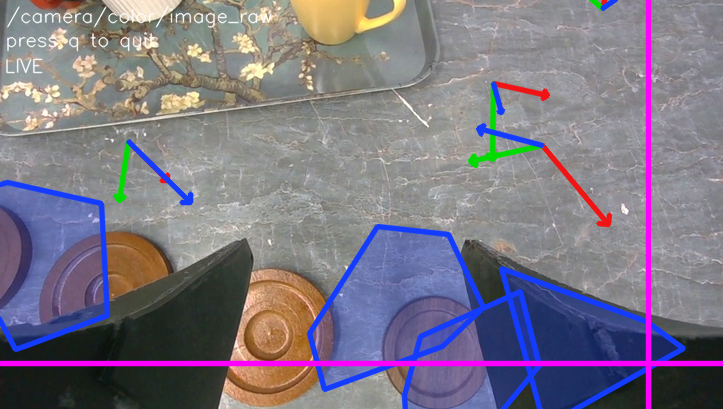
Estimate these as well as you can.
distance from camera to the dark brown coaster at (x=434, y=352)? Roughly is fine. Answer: 313 millimetres
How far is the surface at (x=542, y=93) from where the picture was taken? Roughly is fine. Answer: 379 millimetres
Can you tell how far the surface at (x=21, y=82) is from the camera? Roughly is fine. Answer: 367 millimetres
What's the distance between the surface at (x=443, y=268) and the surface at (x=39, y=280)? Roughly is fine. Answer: 357 millimetres
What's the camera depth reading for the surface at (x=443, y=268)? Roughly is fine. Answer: 335 millimetres
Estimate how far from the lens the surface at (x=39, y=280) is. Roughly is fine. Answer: 326 millimetres
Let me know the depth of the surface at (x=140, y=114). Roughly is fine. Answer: 361 millimetres
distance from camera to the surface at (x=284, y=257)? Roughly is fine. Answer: 335 millimetres
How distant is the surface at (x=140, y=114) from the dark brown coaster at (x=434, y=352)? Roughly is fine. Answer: 351 millimetres
